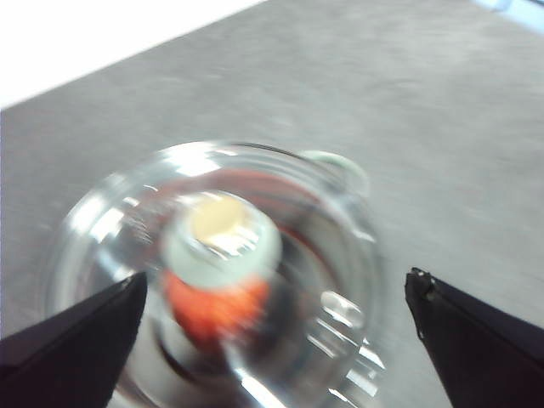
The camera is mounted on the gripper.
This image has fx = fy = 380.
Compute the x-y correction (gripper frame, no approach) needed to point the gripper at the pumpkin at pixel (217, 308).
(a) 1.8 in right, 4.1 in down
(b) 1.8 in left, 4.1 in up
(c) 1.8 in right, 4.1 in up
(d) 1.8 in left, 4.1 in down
(d)
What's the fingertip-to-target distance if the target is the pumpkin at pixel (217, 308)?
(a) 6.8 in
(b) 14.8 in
(a)
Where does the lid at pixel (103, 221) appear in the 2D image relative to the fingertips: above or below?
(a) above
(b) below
(a)
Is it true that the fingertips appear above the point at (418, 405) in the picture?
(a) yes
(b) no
(a)
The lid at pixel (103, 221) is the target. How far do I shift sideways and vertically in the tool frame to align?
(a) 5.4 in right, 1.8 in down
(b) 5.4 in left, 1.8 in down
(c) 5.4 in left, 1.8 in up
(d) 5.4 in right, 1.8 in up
(b)
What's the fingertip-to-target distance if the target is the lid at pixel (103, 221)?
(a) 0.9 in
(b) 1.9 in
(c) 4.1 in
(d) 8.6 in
(d)
